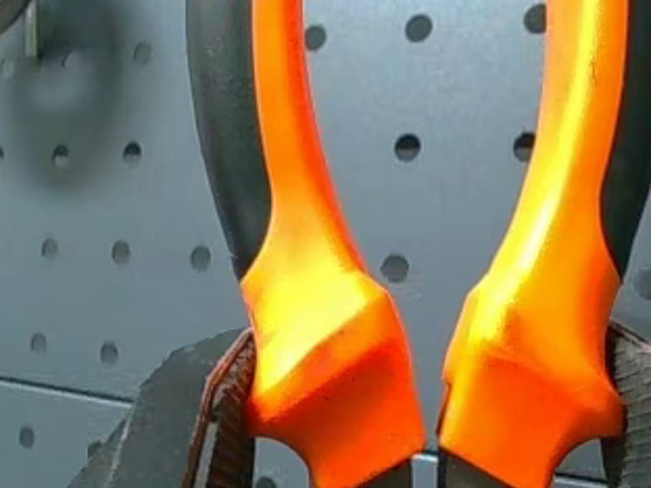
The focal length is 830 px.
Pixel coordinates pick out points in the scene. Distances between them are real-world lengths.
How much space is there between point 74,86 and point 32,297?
0.189 ft

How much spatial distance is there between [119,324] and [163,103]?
5.6cm

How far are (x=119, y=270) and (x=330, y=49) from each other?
0.247 feet

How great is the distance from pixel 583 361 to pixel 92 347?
0.495 ft

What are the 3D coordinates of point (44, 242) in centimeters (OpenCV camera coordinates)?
(-7.5, 0.0, 22.1)

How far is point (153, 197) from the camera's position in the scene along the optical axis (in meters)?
0.20

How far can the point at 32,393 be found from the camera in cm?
21.5

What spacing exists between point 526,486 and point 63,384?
15.4 cm

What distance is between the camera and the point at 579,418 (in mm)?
82

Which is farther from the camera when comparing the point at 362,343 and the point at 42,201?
the point at 42,201

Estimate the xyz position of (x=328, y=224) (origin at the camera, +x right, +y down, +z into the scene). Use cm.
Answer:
(0.0, -0.2, 8.4)

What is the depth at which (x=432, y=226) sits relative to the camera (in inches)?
6.58

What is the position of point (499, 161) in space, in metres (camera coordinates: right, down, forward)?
(0.035, -0.016, 0.163)

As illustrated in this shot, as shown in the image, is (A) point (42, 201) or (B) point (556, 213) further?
(A) point (42, 201)

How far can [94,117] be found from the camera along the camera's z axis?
219 mm

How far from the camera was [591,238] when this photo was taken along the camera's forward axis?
0.08m

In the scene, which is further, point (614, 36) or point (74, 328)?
point (74, 328)

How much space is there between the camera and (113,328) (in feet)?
0.67

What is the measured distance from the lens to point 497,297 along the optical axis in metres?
0.08

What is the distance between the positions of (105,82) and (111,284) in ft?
0.18

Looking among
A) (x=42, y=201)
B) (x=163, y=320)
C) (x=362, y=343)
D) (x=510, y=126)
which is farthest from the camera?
(x=42, y=201)

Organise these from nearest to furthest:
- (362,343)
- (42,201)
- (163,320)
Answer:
(362,343) < (163,320) < (42,201)

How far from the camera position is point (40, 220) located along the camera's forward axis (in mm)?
223
